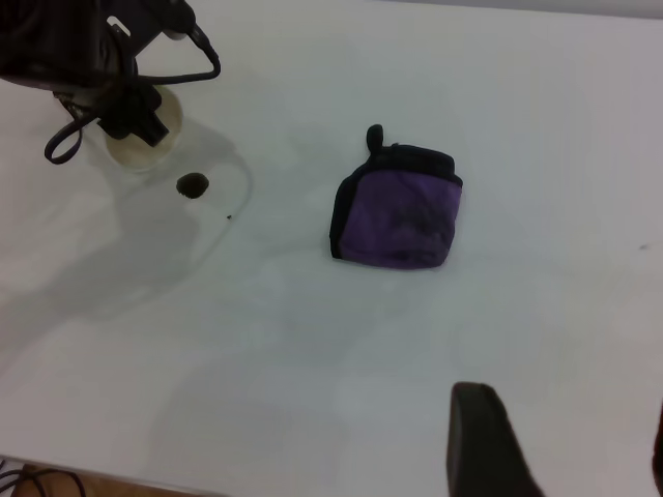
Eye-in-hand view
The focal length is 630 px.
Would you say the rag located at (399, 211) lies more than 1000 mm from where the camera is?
no
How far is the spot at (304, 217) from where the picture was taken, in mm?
Estimated at 584 mm.
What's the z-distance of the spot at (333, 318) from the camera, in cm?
52.5 cm.
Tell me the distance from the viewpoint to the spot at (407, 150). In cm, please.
Looks like 59.5 cm.
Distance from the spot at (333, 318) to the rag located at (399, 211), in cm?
About 11.5 cm apart.
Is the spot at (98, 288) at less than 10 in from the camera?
no
